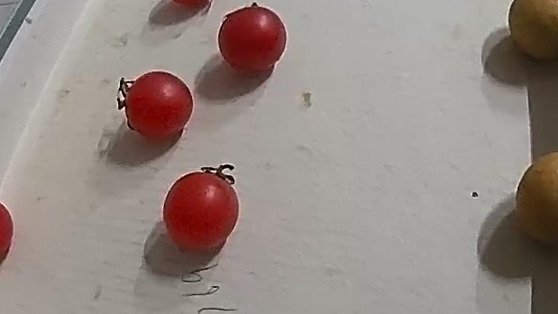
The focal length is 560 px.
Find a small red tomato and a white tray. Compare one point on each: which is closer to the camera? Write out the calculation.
Small red tomato: pixel (254, 34), depth ≈ 17.9 cm
White tray: pixel (385, 308), depth ≈ 15.2 cm
Compare the depths: 15.2 < 17.9
Closer: white tray
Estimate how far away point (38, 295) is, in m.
0.163
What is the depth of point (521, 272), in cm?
15.3
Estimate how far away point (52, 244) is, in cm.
17.1
